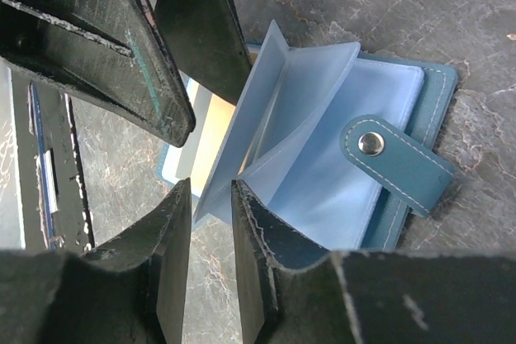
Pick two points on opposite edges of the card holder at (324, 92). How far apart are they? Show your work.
Physical size ~ 9.1 cm
Edges: (231, 121), (451, 176)
Size in pixels = sqrt((451 - 231)**2 + (176 - 121)**2) = 227 px
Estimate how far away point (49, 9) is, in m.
0.132
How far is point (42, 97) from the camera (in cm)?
40.7
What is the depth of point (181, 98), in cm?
12.4
